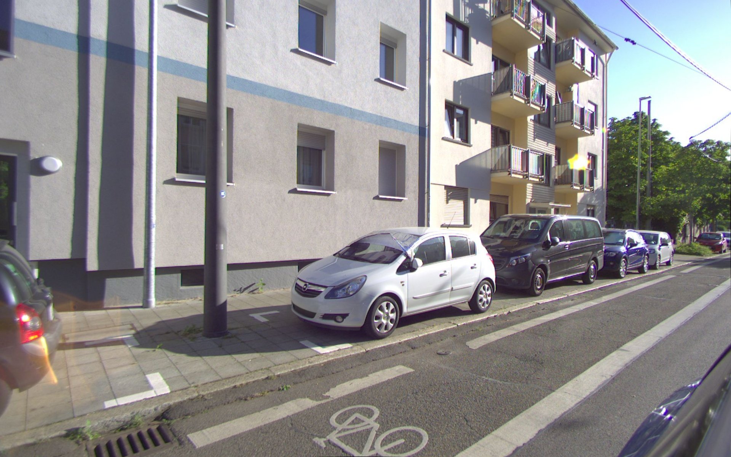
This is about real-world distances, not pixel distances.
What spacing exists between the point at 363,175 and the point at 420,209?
2379 millimetres

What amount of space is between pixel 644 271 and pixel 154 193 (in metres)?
15.6

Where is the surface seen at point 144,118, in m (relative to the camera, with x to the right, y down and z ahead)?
(-3.75, -1.76, 6.55)

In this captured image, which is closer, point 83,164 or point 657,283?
point 83,164

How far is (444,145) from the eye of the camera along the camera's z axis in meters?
12.2

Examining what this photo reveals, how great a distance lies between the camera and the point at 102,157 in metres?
6.16

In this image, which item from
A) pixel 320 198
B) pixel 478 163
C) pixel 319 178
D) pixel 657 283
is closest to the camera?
pixel 320 198

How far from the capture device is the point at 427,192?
11.4 meters

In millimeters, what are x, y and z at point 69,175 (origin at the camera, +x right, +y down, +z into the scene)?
(-4591, -734, 5949)

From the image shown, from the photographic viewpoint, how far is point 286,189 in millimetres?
8350

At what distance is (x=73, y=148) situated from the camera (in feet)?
19.6

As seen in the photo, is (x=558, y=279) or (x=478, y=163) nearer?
(x=558, y=279)

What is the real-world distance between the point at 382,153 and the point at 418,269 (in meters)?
5.68

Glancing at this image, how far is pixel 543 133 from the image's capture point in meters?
16.7

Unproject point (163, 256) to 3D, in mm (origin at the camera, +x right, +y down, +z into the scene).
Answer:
(-3534, 563, 6762)

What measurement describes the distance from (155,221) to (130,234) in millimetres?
420

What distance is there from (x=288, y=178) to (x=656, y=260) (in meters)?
15.1

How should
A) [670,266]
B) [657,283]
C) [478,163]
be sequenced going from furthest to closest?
[670,266], [478,163], [657,283]

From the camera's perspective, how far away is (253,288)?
798 centimetres

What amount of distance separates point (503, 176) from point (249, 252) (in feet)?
34.7

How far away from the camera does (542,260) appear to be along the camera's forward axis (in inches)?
337

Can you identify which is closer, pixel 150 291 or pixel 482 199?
pixel 150 291

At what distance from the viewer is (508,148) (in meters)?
13.7
